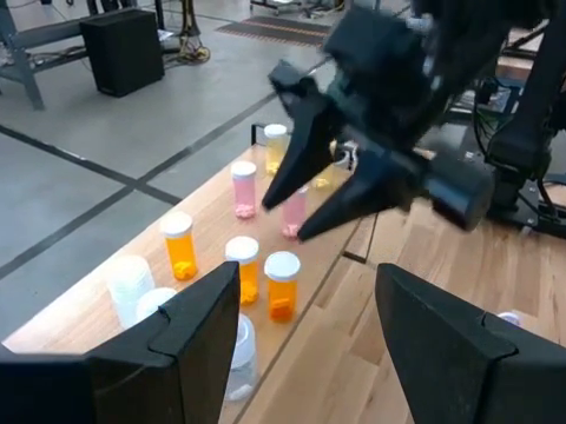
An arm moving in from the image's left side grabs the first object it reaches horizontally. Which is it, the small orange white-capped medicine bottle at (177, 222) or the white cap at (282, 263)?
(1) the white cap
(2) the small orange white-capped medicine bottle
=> 2
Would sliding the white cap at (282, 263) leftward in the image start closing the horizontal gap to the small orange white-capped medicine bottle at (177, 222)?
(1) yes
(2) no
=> 1
